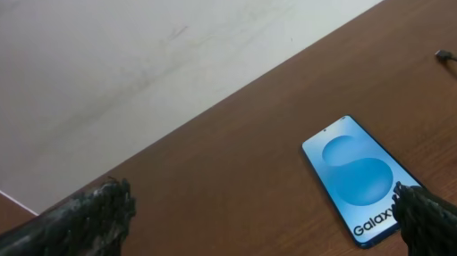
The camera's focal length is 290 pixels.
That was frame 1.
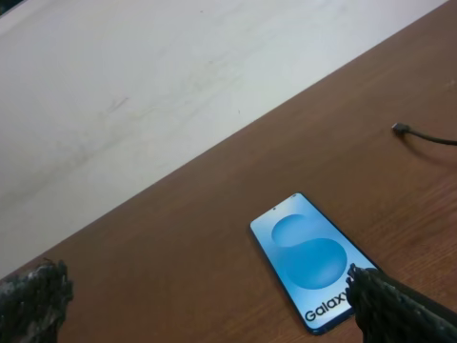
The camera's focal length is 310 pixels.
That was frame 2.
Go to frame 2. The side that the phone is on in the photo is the right.
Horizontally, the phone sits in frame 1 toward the right.
